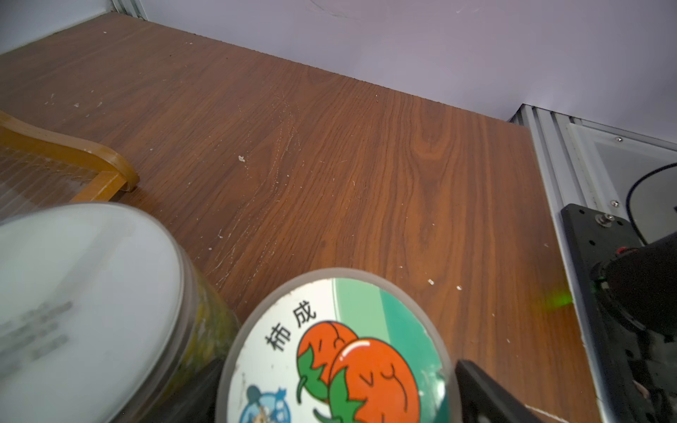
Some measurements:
> Could you estimate how far the persimmon jar at x=337, y=352 is from the camera? Answer in a sentence.
The z-distance from the camera to the persimmon jar at x=337, y=352 is 76 millimeters.
> What is the two-direction offset between the gripper axis and the persimmon jar at x=337, y=352? Answer in a sentence.
Lining up the fingers on the persimmon jar at x=337, y=352 means moving them 1 millimeter to the left and 21 millimeters up.
